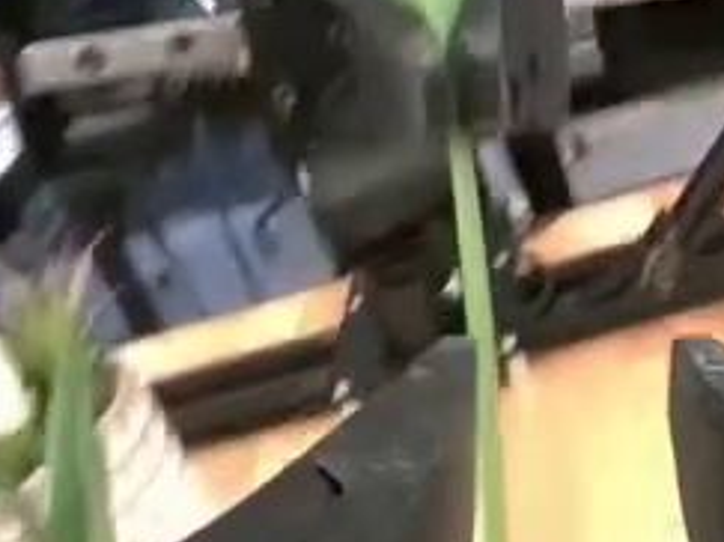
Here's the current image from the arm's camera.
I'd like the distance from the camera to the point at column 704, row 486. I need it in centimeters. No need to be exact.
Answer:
9
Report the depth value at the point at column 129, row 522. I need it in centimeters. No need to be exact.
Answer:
47
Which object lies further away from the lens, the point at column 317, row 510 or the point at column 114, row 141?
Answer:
point at column 114, row 141
